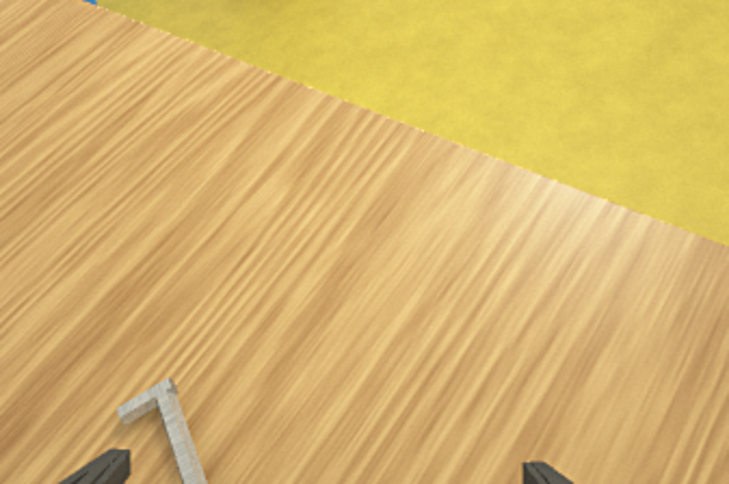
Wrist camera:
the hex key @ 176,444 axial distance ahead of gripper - 4.9 centimetres
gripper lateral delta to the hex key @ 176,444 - Left by 5.3 centimetres
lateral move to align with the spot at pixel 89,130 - Left by 14.0 centimetres
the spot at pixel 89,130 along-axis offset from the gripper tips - 17.6 centimetres
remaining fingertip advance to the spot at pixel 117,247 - 11.8 centimetres
